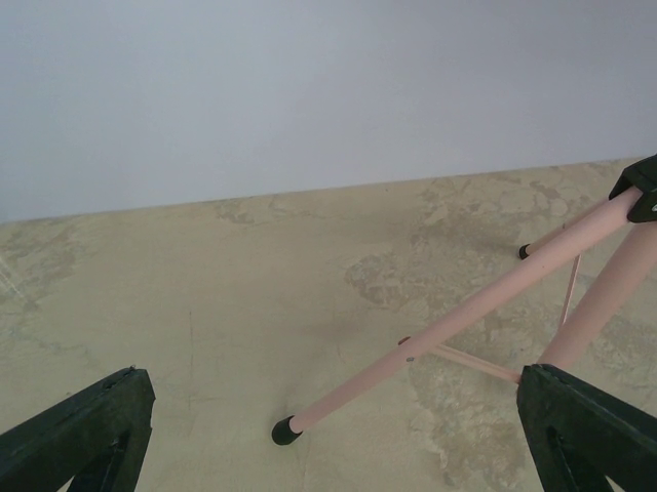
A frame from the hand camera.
pixel (70, 32) vs pixel (565, 208) closest	Pixel (70, 32).
camera-to-pixel (275, 147) distance	0.536 m.
distance camera to pixel (268, 406)	0.365 m.
pixel (182, 297) depth	0.454 m.
pixel (70, 32) to pixel (182, 297) straight line	0.297 m.
